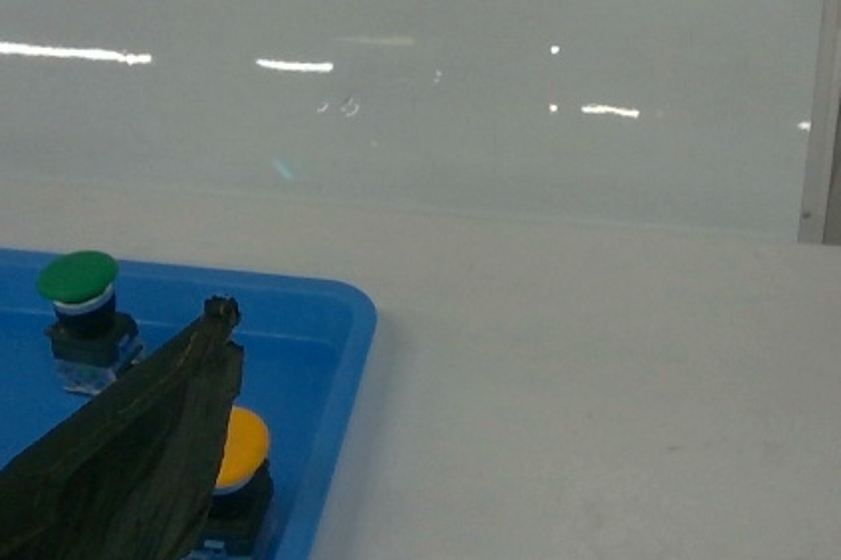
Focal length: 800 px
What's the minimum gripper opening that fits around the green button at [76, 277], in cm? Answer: 3.6
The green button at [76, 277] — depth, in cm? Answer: 40.3
